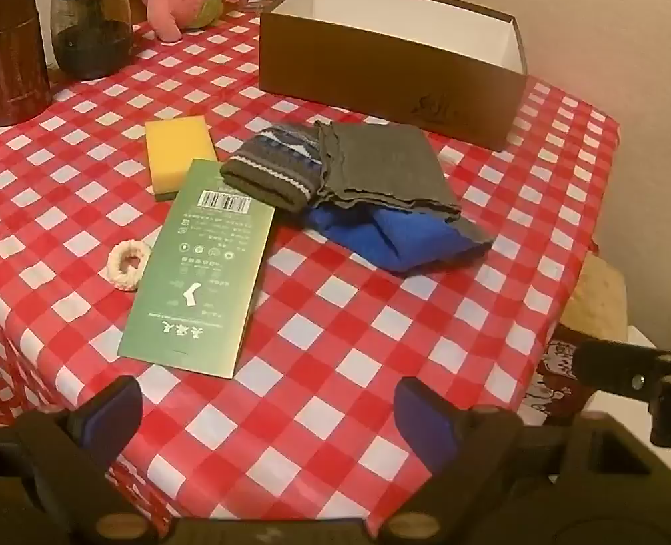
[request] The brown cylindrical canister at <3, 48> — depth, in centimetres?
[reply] 46.4 centimetres
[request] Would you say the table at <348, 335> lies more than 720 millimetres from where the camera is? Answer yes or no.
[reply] No
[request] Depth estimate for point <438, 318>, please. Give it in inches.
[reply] 16.8 inches
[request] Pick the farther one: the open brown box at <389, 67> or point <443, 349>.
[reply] The open brown box at <389, 67>
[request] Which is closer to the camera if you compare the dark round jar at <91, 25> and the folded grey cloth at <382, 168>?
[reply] The folded grey cloth
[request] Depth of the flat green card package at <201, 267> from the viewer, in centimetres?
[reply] 39.6 centimetres
